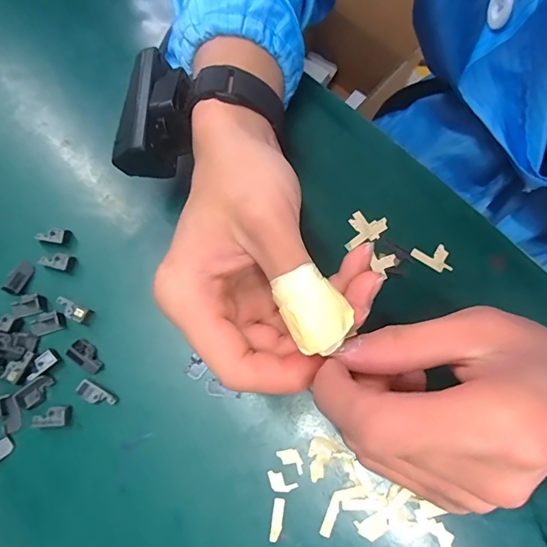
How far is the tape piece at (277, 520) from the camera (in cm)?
23.4
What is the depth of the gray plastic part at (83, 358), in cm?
25.8
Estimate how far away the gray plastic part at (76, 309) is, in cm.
26.5
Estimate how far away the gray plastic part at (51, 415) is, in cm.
25.1
